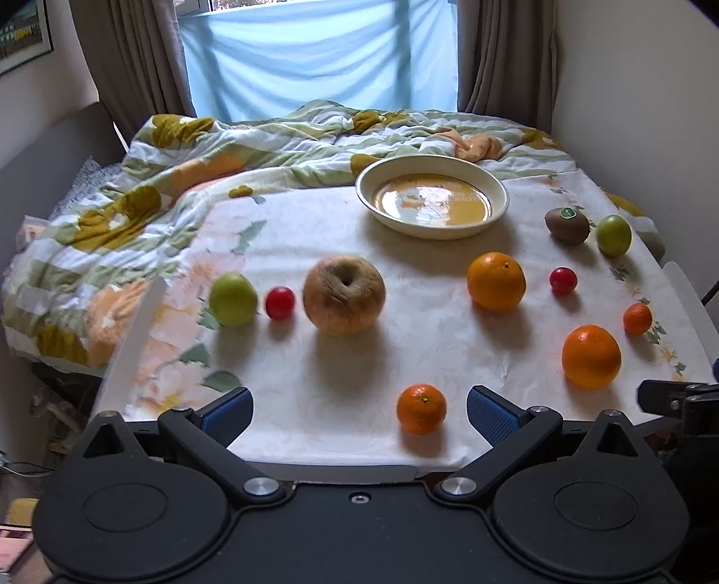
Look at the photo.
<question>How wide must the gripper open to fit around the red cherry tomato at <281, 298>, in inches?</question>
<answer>1.1 inches</answer>
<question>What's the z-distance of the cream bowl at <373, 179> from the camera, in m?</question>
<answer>0.434 meters</answer>
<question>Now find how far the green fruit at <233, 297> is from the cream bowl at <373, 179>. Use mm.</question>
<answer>261 millimeters</answer>
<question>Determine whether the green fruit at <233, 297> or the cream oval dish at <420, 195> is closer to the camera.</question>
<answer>The green fruit</answer>
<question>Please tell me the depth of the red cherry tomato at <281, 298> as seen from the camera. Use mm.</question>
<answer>301 millimeters</answer>
